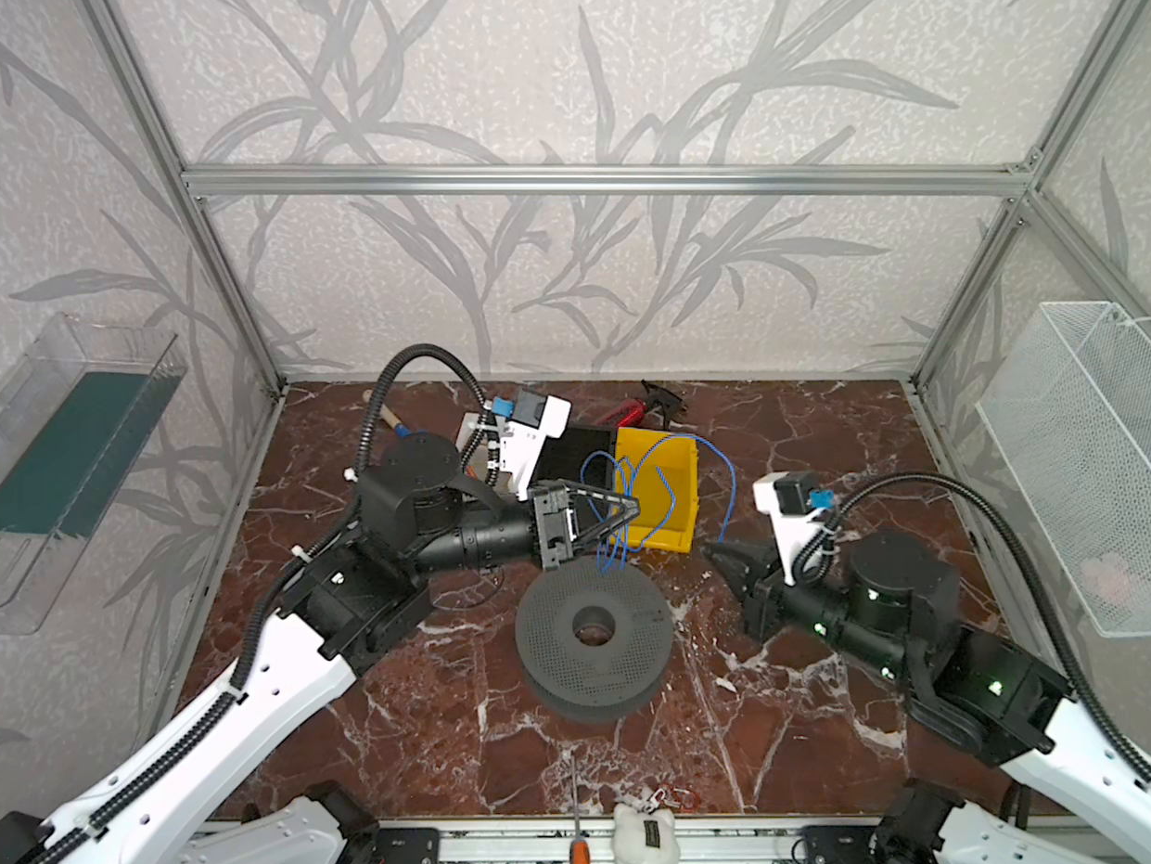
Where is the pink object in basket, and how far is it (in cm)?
(1102, 574), 74.9 cm
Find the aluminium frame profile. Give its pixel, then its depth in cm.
(200, 182), 95.7 cm
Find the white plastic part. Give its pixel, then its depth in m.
(645, 842), 0.735 m
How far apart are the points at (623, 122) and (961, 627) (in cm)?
73.6
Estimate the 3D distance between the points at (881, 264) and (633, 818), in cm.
90.0
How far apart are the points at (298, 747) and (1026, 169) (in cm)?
123.5
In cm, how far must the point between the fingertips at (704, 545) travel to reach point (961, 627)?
22.7
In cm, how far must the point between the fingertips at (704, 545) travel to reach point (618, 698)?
25.4
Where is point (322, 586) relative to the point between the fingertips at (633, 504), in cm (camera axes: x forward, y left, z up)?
-10.7, 23.4, -4.8
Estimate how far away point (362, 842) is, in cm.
65.8
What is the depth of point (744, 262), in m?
1.104
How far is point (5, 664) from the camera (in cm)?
69.4
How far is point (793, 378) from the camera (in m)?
1.251
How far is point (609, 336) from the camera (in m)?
1.221
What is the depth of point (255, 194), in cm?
99.9
